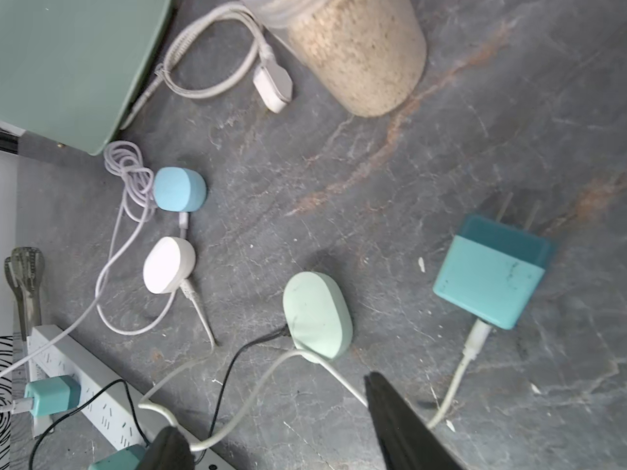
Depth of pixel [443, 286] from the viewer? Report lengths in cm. 19.7 cm
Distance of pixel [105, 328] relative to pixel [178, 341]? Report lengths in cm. 14.5 cm
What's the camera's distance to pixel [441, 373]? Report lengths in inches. 8.3 in
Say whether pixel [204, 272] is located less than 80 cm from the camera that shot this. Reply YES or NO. YES
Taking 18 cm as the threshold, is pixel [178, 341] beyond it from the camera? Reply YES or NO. YES
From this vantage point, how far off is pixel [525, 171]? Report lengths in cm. 21.6 cm
